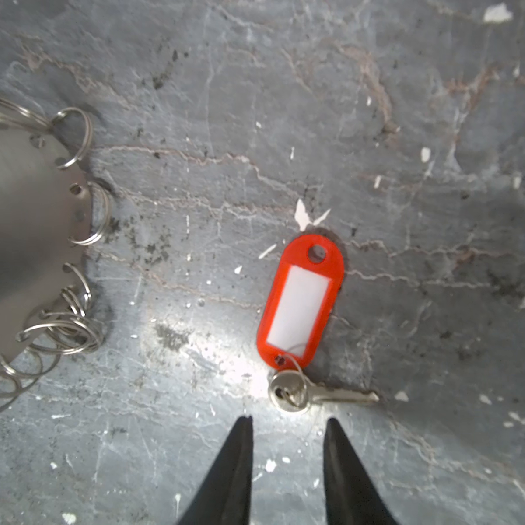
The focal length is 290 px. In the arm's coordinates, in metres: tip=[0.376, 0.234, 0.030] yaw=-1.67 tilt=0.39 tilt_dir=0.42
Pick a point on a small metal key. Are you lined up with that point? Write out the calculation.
Small metal key: at (292, 392)
Where the gripper would land: (292, 401)
Gap right in the image ~ 0.000 m
Gap up in the image ~ 0.004 m
Image right, in the arm's axes = (cos(yaw), sin(yaw)) = (cos(-1.67), sin(-1.67)) = (-0.099, -0.995)
Image up, in the arm's axes = (-sin(yaw), cos(yaw)) = (0.995, -0.099)
Move = gap right * image right + gap up * image up = 0.000 * (-0.099, -0.995) + 0.004 * (0.995, -0.099) = (0.004, 0.000) m
New position = tip + move = (0.376, 0.234) + (0.004, 0.000) = (0.380, 0.234) m
Distance to move = sqrt(0.004**2 + 0.000**2) = 0.004 m
Lined up (within 0.02 m)? 0.004 < 0.02, so yes
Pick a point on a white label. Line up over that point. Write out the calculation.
White label: at (304, 290)
Where the gripper would land: (292, 401)
Gap right in the image ~ 0.004 m
Gap up in the image ~ 0.040 m
Image right, in the arm's axes = (cos(yaw), sin(yaw)) = (cos(-1.67), sin(-1.67)) = (-0.099, -0.995)
Image up, in the arm's axes = (-sin(yaw), cos(yaw)) = (0.995, -0.099)
Move = gap right * image right + gap up * image up = 0.004 * (-0.099, -0.995) + 0.040 * (0.995, -0.099) = (0.039, -0.008) m
New position = tip + move = (0.376, 0.234) + (0.039, -0.008) = (0.415, 0.226) m
Distance to move = sqrt(0.039**2 + (-0.008)**2) = 0.040 m
Lined up to begin with (within 0.02 m)? 0.040 >= 0.02, so no
